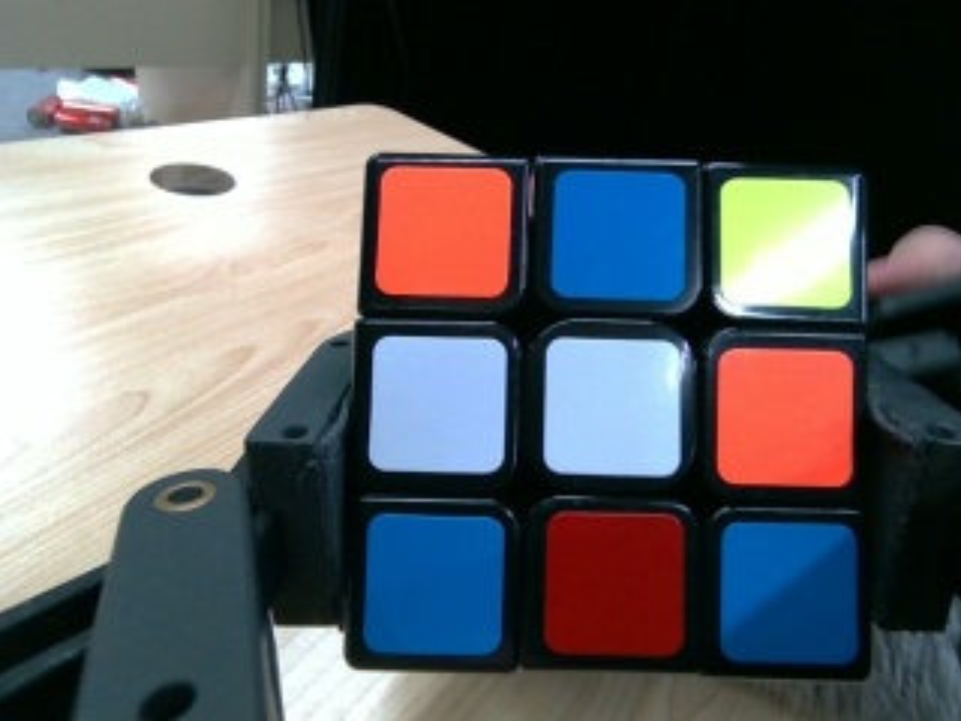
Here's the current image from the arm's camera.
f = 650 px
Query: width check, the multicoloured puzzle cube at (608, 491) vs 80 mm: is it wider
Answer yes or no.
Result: No.
